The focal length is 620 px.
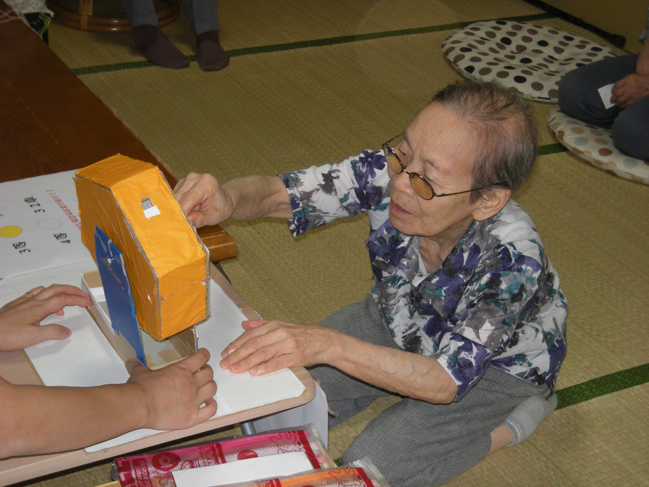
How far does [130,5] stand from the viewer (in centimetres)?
288

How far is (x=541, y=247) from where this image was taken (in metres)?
1.13

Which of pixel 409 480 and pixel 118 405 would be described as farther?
pixel 409 480

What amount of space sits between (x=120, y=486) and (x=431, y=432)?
25.6 inches

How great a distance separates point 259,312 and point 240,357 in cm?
93

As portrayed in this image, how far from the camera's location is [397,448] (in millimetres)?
1267

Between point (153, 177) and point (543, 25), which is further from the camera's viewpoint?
point (543, 25)

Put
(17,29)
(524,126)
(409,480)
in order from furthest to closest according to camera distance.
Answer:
(17,29) → (409,480) → (524,126)

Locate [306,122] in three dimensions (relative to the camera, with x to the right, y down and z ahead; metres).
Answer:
(-0.08, -0.52, 2.65)

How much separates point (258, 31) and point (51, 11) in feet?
3.60

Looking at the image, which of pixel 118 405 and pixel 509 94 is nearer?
pixel 118 405

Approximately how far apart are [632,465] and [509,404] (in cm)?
43

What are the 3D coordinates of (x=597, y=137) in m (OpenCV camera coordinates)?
(1.15, -0.45, 2.61)

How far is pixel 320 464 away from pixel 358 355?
180mm

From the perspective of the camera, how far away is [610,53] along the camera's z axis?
3.22 metres

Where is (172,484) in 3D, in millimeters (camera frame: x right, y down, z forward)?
(-224, 356, 913)

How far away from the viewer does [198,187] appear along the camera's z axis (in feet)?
3.51

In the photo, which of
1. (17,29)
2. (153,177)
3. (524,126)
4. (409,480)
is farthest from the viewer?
(17,29)

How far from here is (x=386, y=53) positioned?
10.7ft

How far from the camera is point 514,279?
3.52 feet

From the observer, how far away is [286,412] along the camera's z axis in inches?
44.4

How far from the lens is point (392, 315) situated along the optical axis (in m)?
1.37

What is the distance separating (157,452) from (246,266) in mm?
1039
